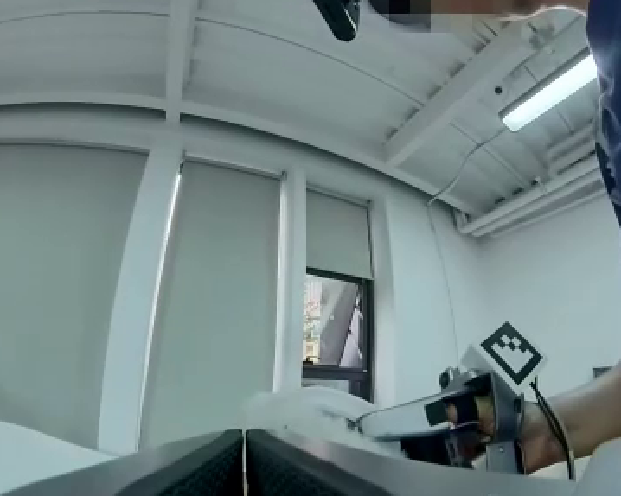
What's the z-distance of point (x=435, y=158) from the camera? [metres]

2.40

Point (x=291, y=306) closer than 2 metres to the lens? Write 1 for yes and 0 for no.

1

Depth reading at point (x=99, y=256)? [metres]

1.24

